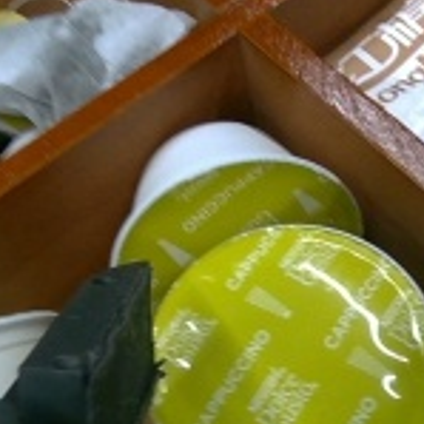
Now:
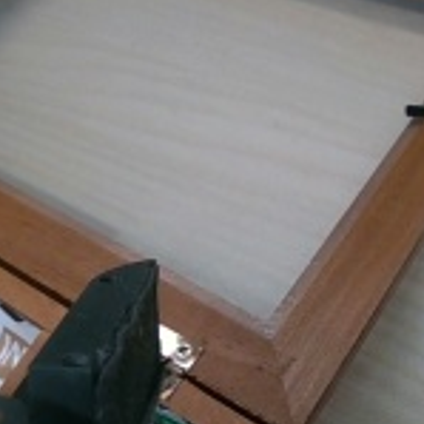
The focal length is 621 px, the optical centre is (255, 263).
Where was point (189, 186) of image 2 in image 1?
out of view
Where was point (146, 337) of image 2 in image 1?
on the gripper
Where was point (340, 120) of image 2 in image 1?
out of view
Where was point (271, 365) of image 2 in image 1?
out of view
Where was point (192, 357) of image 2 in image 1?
out of view
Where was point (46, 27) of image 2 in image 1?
out of view
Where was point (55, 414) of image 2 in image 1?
on the gripper
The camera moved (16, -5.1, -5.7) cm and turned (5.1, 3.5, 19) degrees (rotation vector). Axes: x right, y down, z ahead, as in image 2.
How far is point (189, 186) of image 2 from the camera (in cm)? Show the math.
Match in image 1: out of view, so can't triangulate
Depth by eye ≈ 23.4 cm
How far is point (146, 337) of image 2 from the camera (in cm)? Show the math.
Match in image 1: it moves with the camera, so can't triangulate
Depth by eye ≈ 8.7 cm
